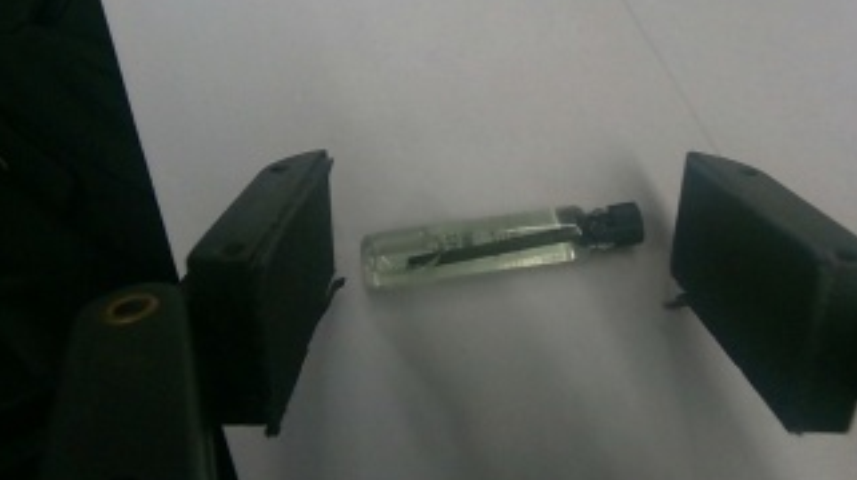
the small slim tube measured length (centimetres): 5.0
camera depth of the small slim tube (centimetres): 10.6
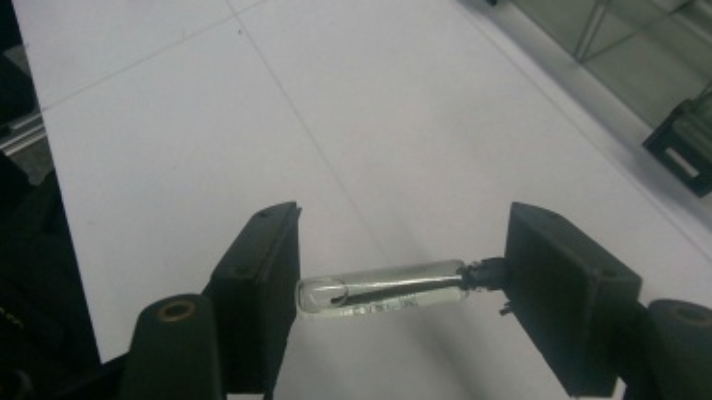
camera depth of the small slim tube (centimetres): 8.2
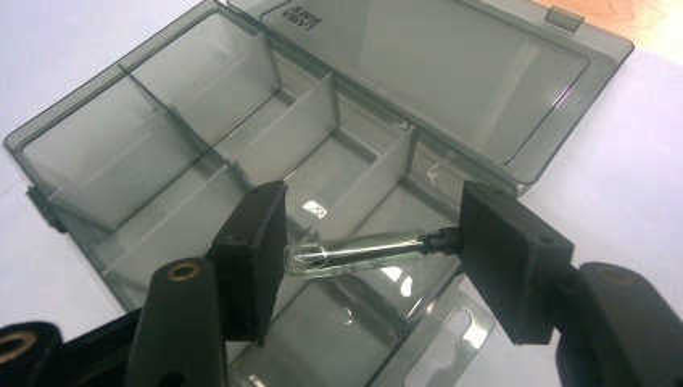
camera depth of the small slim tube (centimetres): 8.3
